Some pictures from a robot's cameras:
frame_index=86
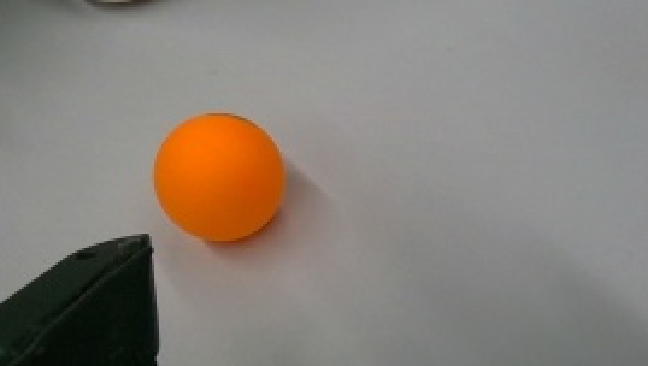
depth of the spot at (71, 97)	238 millimeters
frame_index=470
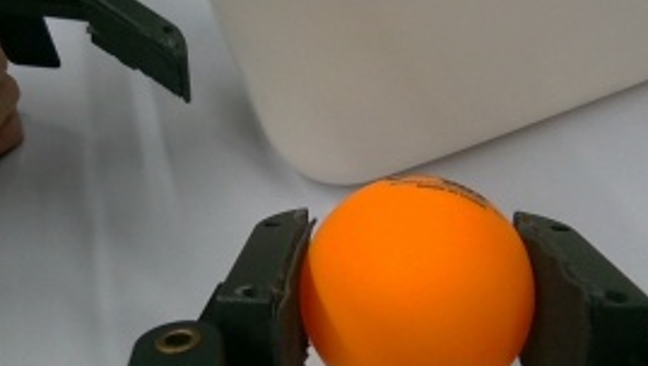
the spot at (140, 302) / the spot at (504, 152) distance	151 millimeters
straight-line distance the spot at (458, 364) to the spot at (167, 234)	163 millimeters
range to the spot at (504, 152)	210 millimeters
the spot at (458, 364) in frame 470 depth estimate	64 millimeters
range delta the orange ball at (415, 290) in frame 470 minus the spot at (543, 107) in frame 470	-136 millimeters
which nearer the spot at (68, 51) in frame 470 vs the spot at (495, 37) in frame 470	the spot at (495, 37) in frame 470
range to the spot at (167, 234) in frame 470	207 millimeters
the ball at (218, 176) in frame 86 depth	152 millimeters
